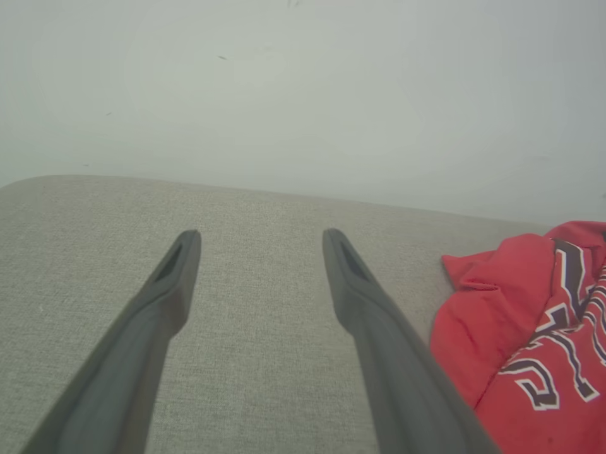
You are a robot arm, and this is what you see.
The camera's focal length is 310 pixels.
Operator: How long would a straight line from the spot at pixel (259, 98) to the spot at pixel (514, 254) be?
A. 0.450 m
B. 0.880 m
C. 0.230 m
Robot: A
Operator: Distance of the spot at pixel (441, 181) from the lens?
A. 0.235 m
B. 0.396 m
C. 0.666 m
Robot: C
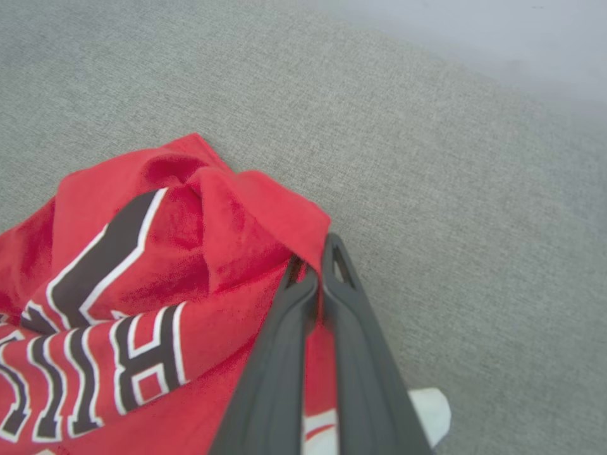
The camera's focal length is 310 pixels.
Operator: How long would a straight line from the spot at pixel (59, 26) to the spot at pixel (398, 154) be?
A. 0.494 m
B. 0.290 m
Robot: B
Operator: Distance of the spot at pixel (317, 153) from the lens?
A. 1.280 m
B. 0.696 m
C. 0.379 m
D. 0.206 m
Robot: D
